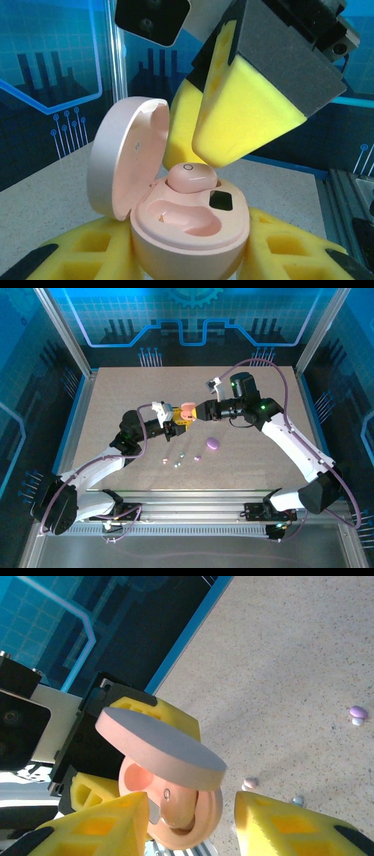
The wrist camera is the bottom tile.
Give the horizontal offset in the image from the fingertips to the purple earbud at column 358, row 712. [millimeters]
Estimate: 230 millimeters to the right.
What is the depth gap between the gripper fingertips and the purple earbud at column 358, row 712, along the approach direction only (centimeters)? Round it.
The purple earbud at column 358, row 712 is 21 centimeters ahead.
